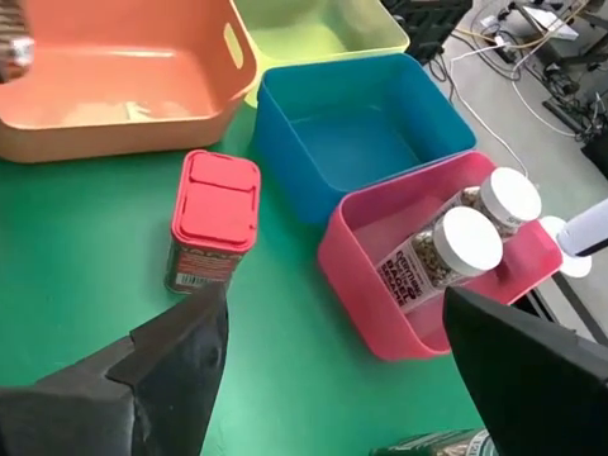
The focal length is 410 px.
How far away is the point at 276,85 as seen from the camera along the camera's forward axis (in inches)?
14.04

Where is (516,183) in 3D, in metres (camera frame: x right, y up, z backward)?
(0.156, 0.033, -0.303)

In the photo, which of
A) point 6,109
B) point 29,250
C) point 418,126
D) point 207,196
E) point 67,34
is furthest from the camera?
point 418,126

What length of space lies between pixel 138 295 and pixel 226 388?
0.284 feet

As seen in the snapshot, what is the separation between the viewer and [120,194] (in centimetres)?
31.2

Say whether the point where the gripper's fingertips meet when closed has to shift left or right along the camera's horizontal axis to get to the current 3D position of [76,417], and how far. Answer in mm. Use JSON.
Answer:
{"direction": "left", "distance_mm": 35}

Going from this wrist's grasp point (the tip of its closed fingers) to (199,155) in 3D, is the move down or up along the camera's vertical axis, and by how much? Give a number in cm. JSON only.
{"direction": "up", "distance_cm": 6.3}

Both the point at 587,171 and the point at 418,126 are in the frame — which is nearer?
the point at 418,126

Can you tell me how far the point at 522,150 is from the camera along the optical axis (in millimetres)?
2064

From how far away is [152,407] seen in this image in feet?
0.201

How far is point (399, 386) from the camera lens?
0.315 meters

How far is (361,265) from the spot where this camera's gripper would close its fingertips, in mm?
183

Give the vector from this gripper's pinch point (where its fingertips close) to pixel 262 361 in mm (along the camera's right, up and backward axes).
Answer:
(-40, -75, -180)

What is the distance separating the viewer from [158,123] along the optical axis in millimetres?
294

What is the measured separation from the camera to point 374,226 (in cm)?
37.8

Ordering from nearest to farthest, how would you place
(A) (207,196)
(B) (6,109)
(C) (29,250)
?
(A) (207,196), (C) (29,250), (B) (6,109)

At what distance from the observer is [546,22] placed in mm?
2545

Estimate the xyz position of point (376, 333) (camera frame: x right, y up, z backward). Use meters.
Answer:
(0.054, -0.079, -0.305)

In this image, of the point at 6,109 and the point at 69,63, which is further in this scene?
the point at 69,63

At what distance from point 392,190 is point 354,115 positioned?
140 millimetres

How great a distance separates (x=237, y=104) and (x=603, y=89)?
283.3 centimetres

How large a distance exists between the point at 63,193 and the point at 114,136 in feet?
0.188

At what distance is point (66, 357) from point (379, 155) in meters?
0.326

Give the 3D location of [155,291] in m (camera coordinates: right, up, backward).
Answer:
(-0.104, -0.045, -0.287)

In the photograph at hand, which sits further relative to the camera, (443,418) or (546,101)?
(546,101)

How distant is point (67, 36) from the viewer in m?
0.347

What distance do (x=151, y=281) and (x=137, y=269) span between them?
13mm
